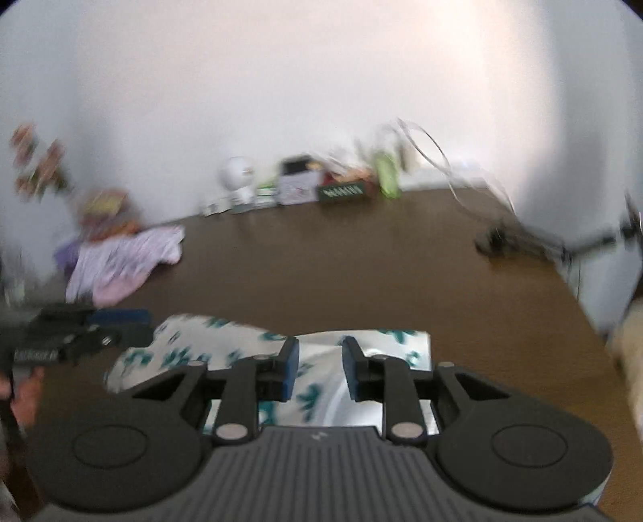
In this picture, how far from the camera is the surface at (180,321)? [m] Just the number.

0.282

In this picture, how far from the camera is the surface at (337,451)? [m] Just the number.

0.052

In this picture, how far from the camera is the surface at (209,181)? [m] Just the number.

0.755

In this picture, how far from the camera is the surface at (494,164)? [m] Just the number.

0.556

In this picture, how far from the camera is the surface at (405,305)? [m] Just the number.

0.285

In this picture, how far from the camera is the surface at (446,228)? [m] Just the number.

0.399

